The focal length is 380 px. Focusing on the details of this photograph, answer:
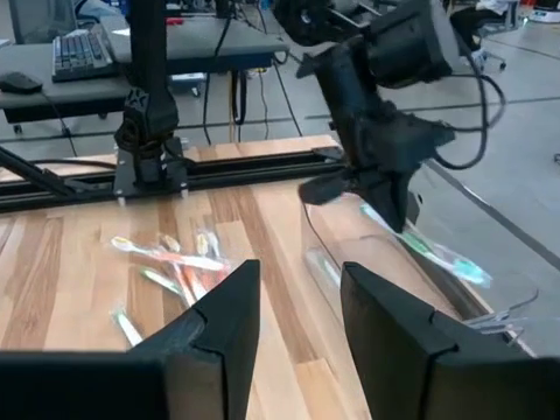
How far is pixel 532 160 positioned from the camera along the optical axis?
9.401ft

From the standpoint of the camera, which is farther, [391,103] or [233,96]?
[233,96]

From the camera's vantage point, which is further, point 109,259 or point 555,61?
point 555,61

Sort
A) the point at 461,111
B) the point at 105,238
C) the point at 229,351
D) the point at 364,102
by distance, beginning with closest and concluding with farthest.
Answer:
the point at 229,351 → the point at 364,102 → the point at 105,238 → the point at 461,111

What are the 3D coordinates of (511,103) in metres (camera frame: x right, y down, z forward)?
(2.334, -1.079, 3.895)

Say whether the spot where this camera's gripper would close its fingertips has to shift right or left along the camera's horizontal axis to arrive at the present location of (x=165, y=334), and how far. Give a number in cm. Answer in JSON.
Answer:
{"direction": "left", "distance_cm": 2.6}

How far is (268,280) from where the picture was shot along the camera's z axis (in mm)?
511

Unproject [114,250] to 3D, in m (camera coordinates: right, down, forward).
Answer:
(-0.241, 0.058, 0.541)

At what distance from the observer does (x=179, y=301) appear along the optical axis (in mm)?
471

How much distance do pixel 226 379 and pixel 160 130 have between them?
0.583 meters

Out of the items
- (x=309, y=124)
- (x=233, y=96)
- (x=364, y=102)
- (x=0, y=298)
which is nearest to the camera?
(x=364, y=102)

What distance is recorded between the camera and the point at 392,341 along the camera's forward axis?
7.2 centimetres

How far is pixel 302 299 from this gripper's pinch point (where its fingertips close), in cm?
39.0

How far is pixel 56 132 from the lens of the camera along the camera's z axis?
271.8cm

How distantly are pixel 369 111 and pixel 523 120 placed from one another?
12.633ft

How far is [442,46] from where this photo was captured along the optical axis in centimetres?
32.9

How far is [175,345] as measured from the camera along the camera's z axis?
2.36 inches

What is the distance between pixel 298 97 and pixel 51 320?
3.482 m

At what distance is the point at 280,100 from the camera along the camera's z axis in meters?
3.598

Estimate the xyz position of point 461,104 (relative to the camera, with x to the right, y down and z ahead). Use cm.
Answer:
(174.5, -101.9, 370.8)

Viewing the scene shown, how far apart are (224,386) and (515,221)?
255.8 centimetres

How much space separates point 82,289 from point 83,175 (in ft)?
0.896

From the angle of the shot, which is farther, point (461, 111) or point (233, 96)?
point (461, 111)

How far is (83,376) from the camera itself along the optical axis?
0.111ft

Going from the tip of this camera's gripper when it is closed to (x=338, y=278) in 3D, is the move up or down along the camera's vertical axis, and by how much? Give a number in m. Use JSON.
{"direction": "down", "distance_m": 0.073}

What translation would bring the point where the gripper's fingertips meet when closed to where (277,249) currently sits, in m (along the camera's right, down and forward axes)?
(-0.011, 0.039, 0.455)

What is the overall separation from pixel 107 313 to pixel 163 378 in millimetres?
472
